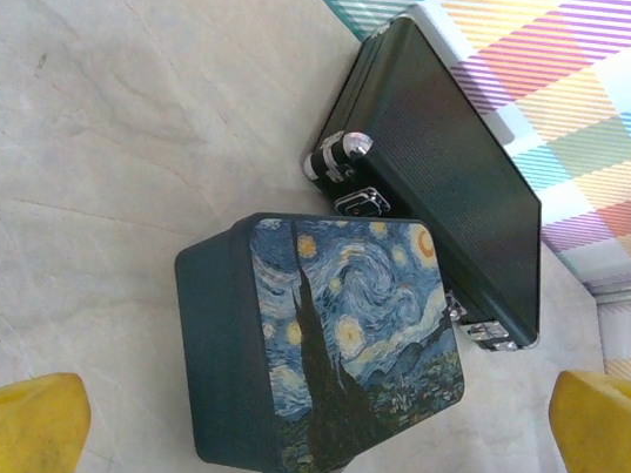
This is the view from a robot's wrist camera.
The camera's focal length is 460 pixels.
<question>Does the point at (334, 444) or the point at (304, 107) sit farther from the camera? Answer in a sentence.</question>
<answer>Measured from the camera, the farther of the point at (334, 444) and the point at (304, 107) is the point at (304, 107).</answer>
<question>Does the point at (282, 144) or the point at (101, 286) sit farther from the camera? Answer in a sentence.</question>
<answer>Measured from the camera, the farther of the point at (282, 144) and the point at (101, 286) is the point at (282, 144).</answer>
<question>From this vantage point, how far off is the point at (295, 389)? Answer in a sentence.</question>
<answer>From the lens, the point at (295, 389) is about 221 mm away.</answer>
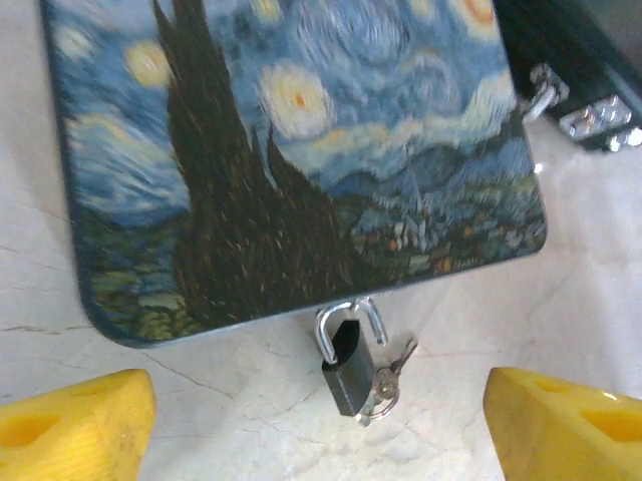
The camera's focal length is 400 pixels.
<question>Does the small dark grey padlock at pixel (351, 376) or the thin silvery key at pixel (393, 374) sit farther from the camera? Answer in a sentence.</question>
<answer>Measured from the camera, the farther of the small dark grey padlock at pixel (351, 376) and the thin silvery key at pixel (393, 374) is the thin silvery key.</answer>
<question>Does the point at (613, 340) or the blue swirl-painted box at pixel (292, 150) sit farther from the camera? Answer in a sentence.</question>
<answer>Measured from the camera, the farther of the point at (613, 340) and the blue swirl-painted box at pixel (292, 150) is the point at (613, 340).</answer>
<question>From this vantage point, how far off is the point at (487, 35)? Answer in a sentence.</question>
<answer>From the lens, the point at (487, 35) is about 169 mm away.</answer>
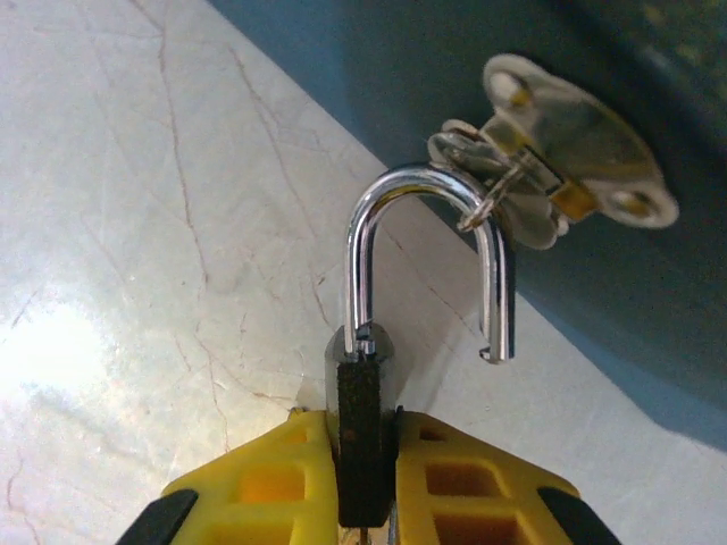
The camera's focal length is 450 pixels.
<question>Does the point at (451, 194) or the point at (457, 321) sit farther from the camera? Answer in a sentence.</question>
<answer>Measured from the camera, the farther of the point at (451, 194) and the point at (457, 321) is the point at (457, 321).</answer>
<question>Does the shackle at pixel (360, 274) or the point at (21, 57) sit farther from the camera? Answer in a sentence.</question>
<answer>Measured from the camera, the farther of the shackle at pixel (360, 274) and the point at (21, 57) is the point at (21, 57).</answer>
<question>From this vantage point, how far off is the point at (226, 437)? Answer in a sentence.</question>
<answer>From the lens, the point at (226, 437) is about 102 mm away.</answer>
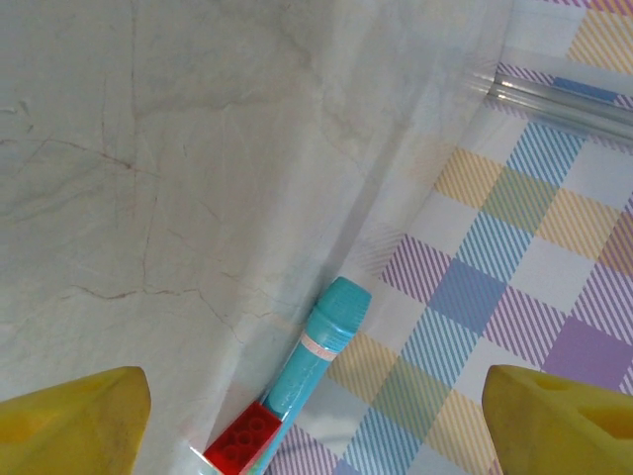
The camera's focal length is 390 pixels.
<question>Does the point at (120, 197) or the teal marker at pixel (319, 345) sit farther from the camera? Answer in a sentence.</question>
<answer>Measured from the camera, the farther of the point at (120, 197) and the teal marker at pixel (319, 345) is the teal marker at pixel (319, 345).</answer>
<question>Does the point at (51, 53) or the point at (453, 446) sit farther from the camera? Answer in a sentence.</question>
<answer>Measured from the camera, the farther of the point at (51, 53) and the point at (453, 446) is the point at (453, 446).</answer>
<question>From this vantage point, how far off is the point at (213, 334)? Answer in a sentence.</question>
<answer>From the lens, the point at (213, 334) is about 228 mm away.</answer>
